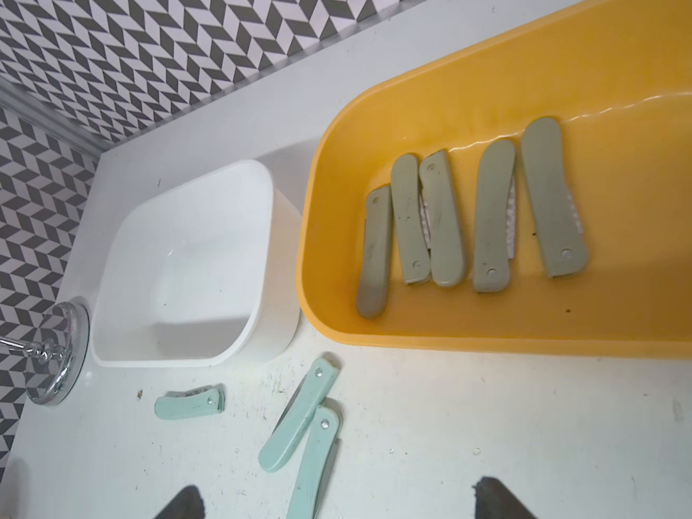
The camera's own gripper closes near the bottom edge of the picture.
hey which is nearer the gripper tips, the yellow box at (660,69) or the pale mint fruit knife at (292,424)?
The pale mint fruit knife.
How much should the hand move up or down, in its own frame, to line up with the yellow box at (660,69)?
Up by 0.105 m.
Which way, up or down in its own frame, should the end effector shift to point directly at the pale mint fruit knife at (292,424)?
Down.
